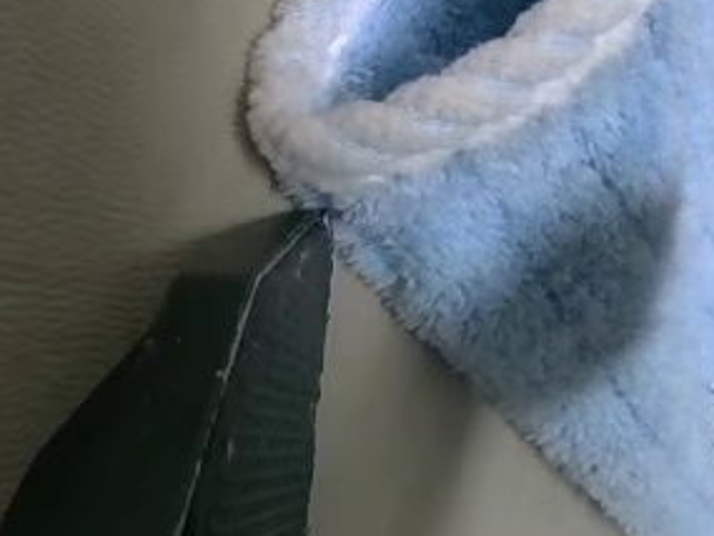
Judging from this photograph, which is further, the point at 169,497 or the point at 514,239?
the point at 514,239

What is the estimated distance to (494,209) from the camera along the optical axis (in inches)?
4.19

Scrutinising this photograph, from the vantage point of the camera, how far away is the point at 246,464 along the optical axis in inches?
2.89

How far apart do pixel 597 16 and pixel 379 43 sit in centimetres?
2.2

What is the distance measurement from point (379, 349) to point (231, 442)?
0.037 m

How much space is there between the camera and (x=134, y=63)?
0.082 m

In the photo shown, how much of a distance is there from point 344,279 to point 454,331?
0.016m

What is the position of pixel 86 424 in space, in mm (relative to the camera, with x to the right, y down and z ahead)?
(-18, 10, 69)

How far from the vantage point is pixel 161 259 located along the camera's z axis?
8.7 centimetres

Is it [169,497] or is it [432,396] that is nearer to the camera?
[169,497]

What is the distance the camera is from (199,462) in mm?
65

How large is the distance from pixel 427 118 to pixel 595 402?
0.196ft

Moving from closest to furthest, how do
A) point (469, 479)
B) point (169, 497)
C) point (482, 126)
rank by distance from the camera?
point (169, 497) → point (482, 126) → point (469, 479)

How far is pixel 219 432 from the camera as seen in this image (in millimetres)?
69

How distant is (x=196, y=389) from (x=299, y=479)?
2.2 centimetres

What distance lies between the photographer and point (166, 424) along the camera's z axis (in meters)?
0.068

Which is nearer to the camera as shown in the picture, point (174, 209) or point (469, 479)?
point (174, 209)

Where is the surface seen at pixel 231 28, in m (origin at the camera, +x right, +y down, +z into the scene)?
(-0.011, -0.022, 0.089)

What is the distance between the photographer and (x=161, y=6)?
0.083 meters

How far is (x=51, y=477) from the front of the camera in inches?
2.61

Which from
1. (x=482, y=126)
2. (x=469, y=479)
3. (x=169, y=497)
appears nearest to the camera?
(x=169, y=497)

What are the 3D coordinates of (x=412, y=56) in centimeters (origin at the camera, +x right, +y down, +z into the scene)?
(0.6, -2.2, 9.9)

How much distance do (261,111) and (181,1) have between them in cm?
1.2
